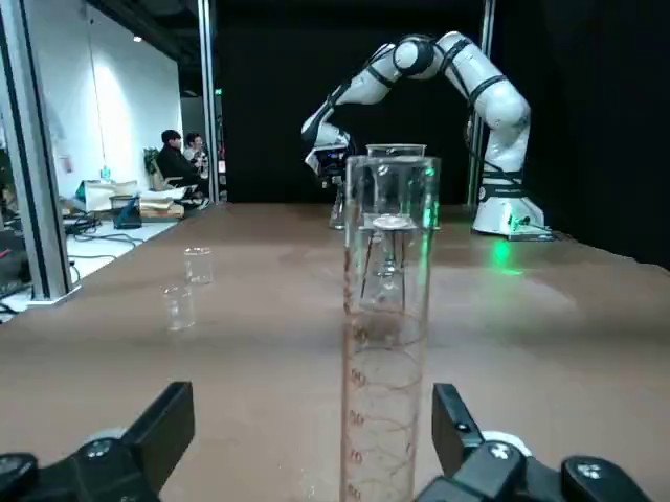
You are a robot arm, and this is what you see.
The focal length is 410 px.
| camera-to-cylinder @ (386, 335) distance | 14 cm |
| direct distance the table @ (262, 303)–the cylinder @ (386, 335) | 53 cm |
| more distant of the point at (585, 131) / the table @ (262, 303) | The point at (585, 131) |
